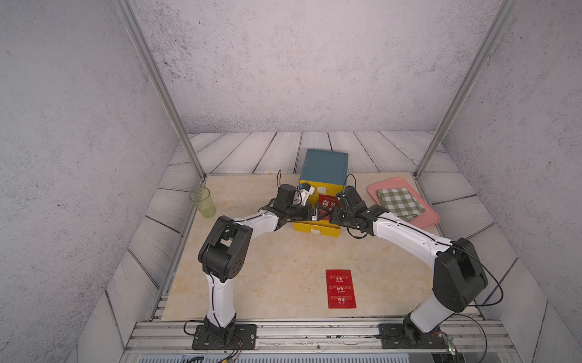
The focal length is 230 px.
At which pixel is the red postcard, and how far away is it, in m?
(340, 291), 0.842 m
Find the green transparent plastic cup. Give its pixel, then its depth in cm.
(208, 210), 103.6 cm
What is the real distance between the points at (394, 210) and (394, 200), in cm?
6.2
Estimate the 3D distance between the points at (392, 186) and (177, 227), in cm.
105.3
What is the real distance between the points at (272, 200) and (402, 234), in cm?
43.0
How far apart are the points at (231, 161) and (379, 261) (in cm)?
85.8
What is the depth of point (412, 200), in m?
1.101
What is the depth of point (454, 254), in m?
0.499
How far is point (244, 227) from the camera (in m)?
0.554
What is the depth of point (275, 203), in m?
0.795
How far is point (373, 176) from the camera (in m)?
1.245
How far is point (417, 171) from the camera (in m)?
1.245
